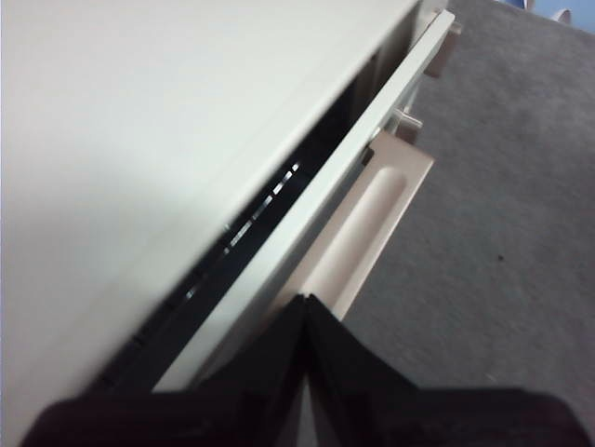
- Let me know whether point column 4, row 329 is farther from the camera than 2.3 inches.
A. Yes
B. No
- A.
- How much is the distance from point column 249, row 265 to point column 4, row 329?
A. 11.9 inches
B. 24.8 inches
C. 5.7 inches
D. 2.8 inches
- D.
- Is point column 231, row 202 out past 3.9 inches from the camera?
A. No
B. Yes
- B.
- Depth to point column 110, row 324, please.
A. 3.3 inches
B. 4.8 inches
- B.
- distance from point column 553, row 183 to point column 110, row 324?
A. 57.9 inches
B. 30.3 inches
C. 8.3 inches
D. 15.8 inches
- D.
- Camera distance of point column 200, row 356?
A. 3.1 inches
B. 4.6 inches
- B.
- Estimate depth: point column 76, row 107.
A. 5.7 inches
B. 1.0 inches
C. 3.2 inches
D. 1.8 inches
- A.
- From where this photo was taken, how far away is point column 249, row 265?
A. 4.9 inches
B. 10.6 inches
C. 2.3 inches
D. 1.1 inches
- A.
